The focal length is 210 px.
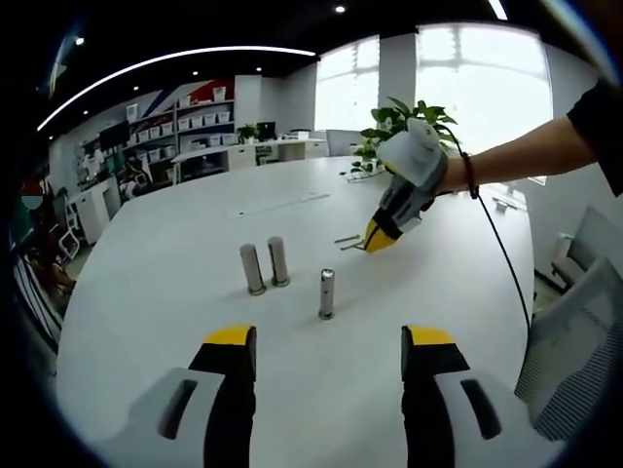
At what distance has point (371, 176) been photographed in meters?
0.836

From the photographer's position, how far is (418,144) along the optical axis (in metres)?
0.199

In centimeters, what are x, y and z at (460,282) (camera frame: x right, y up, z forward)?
(21.8, -7.1, 27.2)

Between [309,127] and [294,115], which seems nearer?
[309,127]

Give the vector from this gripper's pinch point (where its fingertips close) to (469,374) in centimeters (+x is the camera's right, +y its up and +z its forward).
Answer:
(5.2, 0.6, -6.5)

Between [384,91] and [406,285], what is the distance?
315.8 centimetres

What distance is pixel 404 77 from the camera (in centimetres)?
203.5

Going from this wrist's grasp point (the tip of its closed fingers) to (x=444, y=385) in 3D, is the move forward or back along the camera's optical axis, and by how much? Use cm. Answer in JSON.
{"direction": "back", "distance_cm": 6.6}

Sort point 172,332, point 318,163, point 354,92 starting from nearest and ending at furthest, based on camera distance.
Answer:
point 172,332 → point 318,163 → point 354,92

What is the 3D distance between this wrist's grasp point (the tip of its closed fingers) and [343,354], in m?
0.090

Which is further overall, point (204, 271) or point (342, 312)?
point (204, 271)

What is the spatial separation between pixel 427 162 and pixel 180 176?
4.077 meters

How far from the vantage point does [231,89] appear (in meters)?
3.904

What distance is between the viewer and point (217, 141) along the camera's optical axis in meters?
4.145

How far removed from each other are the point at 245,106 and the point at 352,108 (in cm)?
301.2

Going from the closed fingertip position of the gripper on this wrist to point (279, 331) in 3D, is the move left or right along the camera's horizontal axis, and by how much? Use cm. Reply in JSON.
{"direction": "left", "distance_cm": 5.2}

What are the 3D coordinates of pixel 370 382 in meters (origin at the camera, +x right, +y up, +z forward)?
(0.043, -0.134, 0.154)

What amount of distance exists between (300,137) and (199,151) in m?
1.908

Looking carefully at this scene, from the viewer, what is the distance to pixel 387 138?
2.376 feet

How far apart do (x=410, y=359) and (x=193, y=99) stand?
231.01 inches

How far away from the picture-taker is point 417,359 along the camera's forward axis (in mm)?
71

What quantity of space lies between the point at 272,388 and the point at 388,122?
954mm

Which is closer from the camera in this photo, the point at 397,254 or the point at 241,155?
the point at 397,254

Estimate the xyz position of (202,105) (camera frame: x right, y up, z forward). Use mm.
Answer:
(-2924, 3178, 3591)

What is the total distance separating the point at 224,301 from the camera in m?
0.235

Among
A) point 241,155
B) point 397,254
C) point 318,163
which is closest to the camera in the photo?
point 397,254

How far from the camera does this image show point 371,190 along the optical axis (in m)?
0.661
